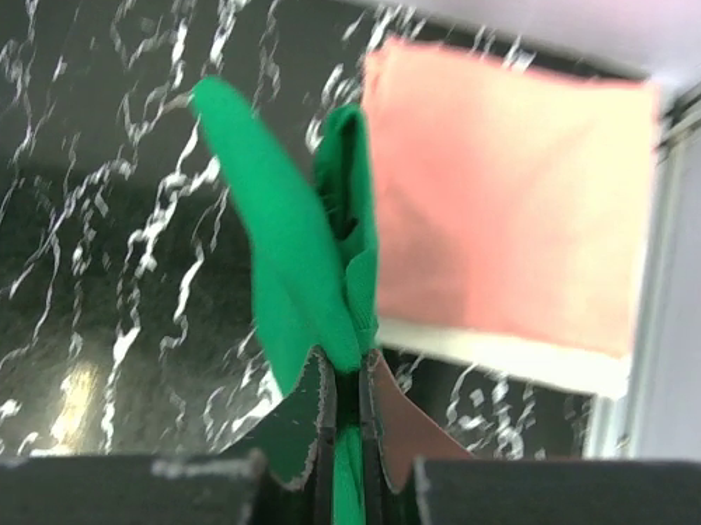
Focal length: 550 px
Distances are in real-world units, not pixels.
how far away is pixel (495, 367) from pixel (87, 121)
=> 0.395 m
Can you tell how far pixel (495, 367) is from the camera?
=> 0.433 m
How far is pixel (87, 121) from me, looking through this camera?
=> 0.467 m
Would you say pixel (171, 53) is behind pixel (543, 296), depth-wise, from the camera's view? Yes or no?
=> yes
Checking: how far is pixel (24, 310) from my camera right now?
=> 0.437 m
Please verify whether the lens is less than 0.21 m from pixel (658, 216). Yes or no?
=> no
